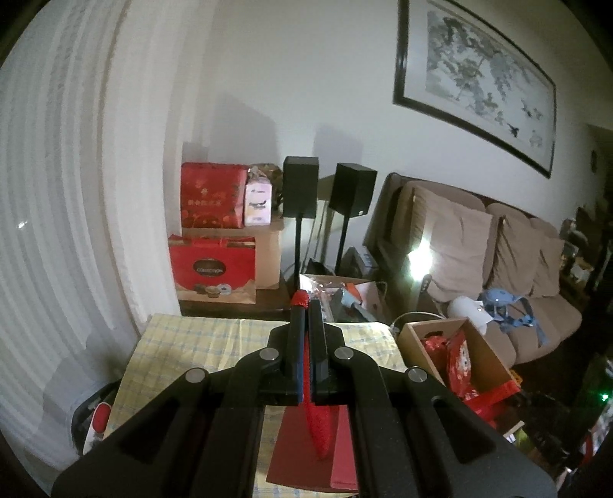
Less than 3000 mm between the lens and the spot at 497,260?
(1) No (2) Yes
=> (2)
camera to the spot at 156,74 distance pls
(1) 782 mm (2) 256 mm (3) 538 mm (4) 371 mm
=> (4)
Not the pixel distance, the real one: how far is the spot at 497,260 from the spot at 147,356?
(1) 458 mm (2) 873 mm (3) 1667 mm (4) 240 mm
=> (3)
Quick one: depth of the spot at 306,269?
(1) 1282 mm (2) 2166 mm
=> (1)
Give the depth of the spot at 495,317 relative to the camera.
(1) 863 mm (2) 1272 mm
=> (1)
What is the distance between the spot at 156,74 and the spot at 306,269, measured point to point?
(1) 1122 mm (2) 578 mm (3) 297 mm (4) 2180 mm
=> (1)
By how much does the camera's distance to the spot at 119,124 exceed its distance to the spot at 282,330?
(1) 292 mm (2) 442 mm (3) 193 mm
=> (3)
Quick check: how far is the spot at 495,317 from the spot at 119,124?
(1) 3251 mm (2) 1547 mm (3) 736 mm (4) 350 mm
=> (2)
